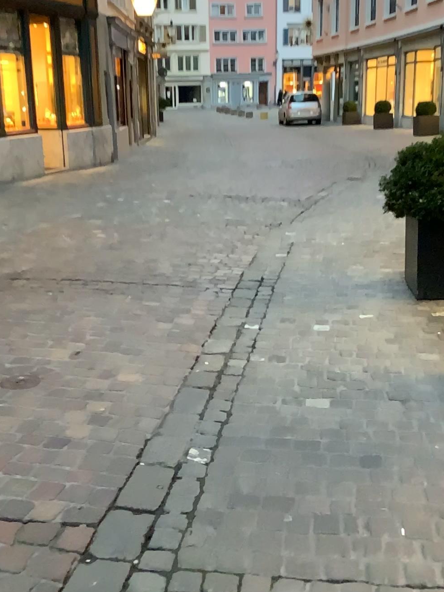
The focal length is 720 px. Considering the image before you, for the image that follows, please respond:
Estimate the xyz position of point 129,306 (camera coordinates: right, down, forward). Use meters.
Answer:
(-0.56, 0.06, 4.33)

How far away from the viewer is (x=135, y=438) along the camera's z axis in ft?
9.09

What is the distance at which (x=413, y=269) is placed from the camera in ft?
14.9

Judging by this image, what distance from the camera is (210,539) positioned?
7.08 ft

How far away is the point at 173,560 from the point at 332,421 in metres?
1.03

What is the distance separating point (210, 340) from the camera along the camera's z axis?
3.82 meters

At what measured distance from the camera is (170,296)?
4.56 m

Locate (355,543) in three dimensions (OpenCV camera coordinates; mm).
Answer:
(382, 705, 2108)

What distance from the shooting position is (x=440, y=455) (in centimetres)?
257

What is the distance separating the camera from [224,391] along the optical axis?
3205mm

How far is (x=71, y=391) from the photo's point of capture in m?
3.15

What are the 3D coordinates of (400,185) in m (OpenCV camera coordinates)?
(1.12, -0.70, 4.50)

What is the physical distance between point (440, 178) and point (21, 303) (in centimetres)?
261

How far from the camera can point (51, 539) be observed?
84.4 inches
